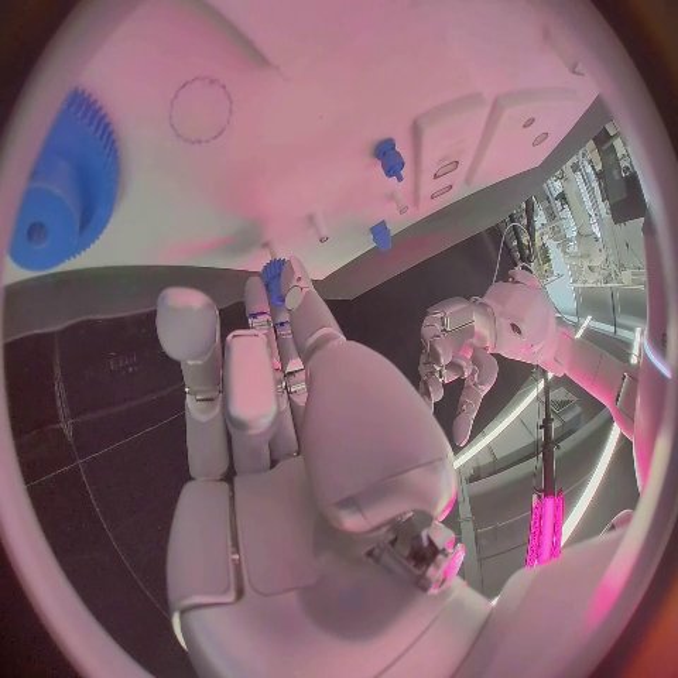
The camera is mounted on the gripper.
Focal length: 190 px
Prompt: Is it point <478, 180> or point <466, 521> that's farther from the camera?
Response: point <466, 521>

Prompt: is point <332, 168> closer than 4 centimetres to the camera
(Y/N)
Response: N

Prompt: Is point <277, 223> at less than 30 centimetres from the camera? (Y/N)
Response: Y

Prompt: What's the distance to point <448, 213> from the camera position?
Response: 23.5 centimetres

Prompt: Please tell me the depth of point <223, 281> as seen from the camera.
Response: 16.3 centimetres

